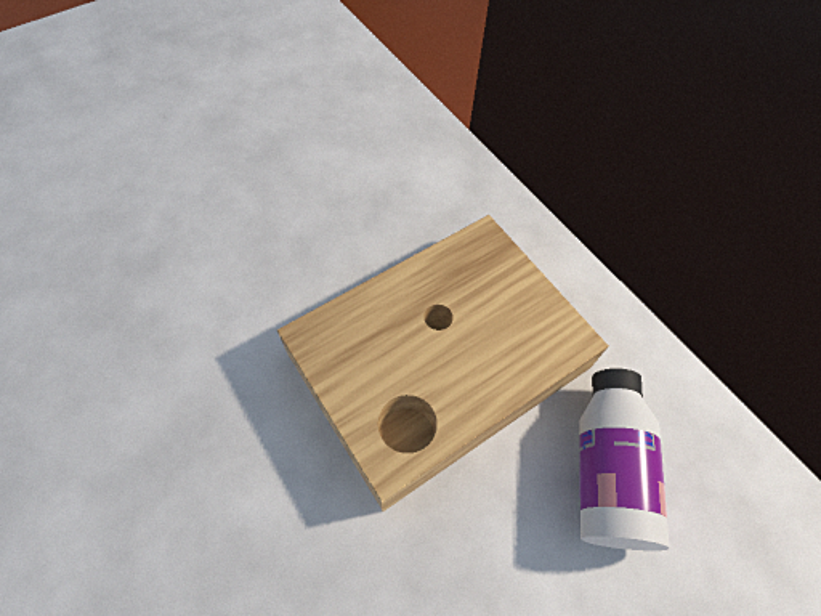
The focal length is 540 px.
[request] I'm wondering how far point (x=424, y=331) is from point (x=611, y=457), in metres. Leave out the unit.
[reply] 0.132
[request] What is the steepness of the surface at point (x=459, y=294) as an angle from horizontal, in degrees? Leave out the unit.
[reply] 0
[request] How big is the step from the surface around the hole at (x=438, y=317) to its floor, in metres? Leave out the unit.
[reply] 0.032
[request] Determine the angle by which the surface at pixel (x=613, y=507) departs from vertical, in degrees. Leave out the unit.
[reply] 58
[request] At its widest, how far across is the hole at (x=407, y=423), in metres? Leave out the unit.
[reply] 0.035
